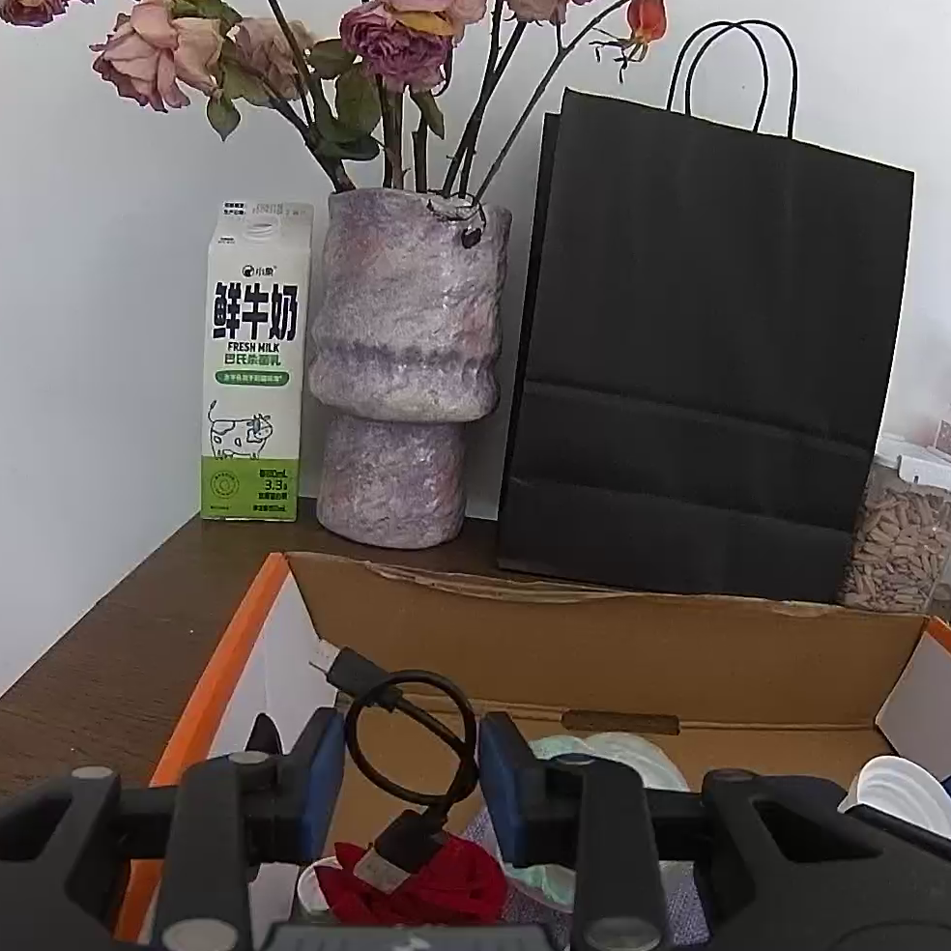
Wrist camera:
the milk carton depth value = 454 mm.
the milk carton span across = 69 mm.
